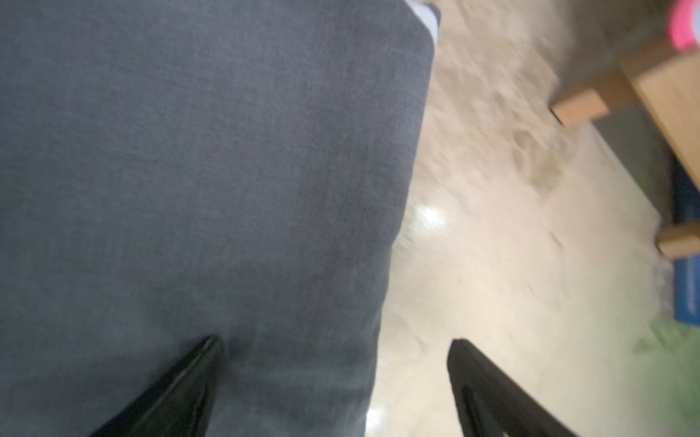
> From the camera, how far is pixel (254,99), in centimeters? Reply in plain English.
It's 9.5 cm away.
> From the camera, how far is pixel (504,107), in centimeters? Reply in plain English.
It's 14.7 cm away.
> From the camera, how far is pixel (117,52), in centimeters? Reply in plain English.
It's 8.3 cm away.
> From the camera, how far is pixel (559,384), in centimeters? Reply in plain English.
It's 16.0 cm away.
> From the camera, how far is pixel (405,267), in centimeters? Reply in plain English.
It's 12.3 cm away.
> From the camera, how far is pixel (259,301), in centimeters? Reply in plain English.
It's 9.3 cm away.
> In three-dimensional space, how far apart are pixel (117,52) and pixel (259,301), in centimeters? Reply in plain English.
About 9.4 cm, straight-line.
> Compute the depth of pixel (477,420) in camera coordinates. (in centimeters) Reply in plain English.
8.4 cm or so.
